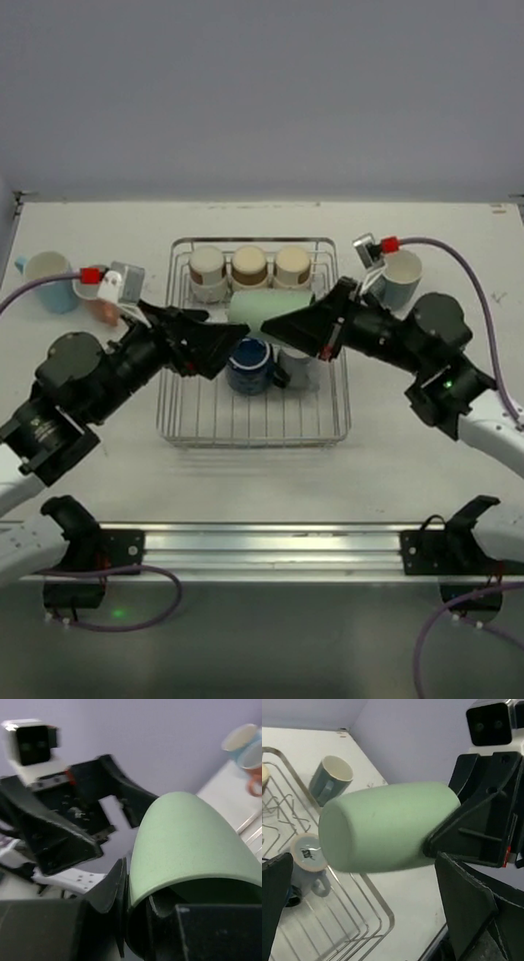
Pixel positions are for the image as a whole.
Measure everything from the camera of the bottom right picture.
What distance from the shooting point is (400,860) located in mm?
179

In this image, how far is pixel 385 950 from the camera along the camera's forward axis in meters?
0.480

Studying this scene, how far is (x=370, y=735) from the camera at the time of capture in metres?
0.912

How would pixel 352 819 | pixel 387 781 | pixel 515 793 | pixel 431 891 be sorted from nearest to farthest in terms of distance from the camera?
1. pixel 352 819
2. pixel 515 793
3. pixel 431 891
4. pixel 387 781

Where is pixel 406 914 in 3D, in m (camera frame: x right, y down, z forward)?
(0.032, 0.196, 0.567)

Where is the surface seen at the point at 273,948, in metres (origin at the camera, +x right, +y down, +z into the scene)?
(-0.185, 0.183, 0.361)

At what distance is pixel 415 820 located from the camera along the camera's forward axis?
0.176 m

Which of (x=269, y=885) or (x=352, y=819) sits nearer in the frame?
(x=269, y=885)

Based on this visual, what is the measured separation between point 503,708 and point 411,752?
25.08 inches

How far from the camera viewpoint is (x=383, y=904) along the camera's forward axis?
16.05 inches

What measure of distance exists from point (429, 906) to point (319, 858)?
37.0cm

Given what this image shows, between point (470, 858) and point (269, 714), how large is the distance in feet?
2.276

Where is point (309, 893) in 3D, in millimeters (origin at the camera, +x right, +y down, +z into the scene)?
(-157, 120, 446)

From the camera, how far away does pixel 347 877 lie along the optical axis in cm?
52.2

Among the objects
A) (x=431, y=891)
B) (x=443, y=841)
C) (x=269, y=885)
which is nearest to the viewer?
(x=269, y=885)

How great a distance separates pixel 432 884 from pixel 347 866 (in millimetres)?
554

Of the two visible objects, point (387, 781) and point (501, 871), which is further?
point (387, 781)

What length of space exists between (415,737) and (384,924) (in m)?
0.601

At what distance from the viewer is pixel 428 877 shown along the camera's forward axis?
69.2 cm

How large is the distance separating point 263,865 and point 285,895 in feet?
0.096

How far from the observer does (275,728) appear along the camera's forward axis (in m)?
0.660

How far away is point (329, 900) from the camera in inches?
18.31

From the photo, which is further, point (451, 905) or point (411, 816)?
point (411, 816)
